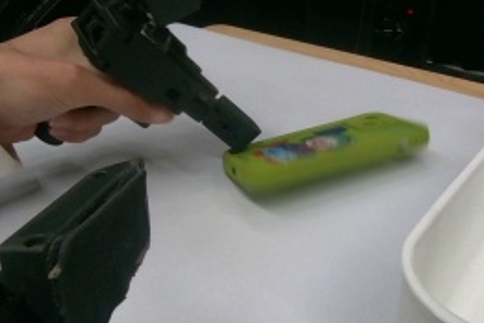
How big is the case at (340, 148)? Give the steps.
Real span ≈ 15.5 cm
Endpoints: (230, 178), (425, 125)
Span in the image = sqrt((425 - 230)^2 + (178 - 125)^2) = 202 px
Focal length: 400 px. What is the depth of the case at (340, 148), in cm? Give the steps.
Distance = focal length * real span / span in the image = 400 * 15.5 / 202 = 30.7 cm
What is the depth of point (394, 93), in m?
0.431
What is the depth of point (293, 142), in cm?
29.7
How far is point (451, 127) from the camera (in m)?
0.369
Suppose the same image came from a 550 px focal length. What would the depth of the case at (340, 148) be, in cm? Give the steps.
Distance = focal length * real span / span in the image = 550 * 15.5 / 202 = 42.2 cm
